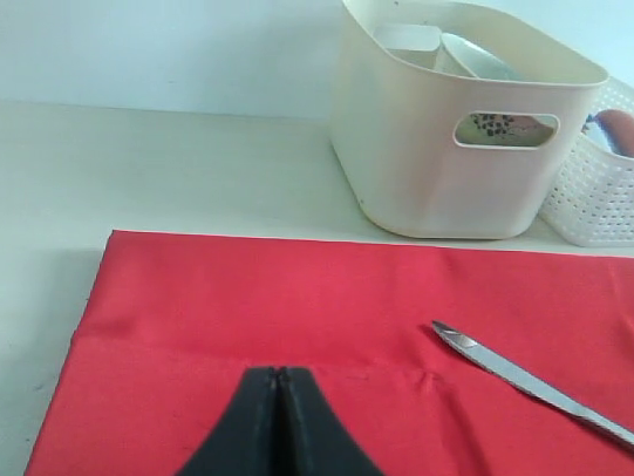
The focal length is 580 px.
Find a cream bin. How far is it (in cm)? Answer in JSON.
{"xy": [431, 154], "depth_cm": 44.0}
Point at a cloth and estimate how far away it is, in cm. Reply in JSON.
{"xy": [253, 306], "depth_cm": 38.1}
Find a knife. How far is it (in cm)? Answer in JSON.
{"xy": [542, 388], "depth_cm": 34.9}
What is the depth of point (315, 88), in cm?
66.1
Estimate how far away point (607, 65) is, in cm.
67.7
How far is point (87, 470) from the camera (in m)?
0.277
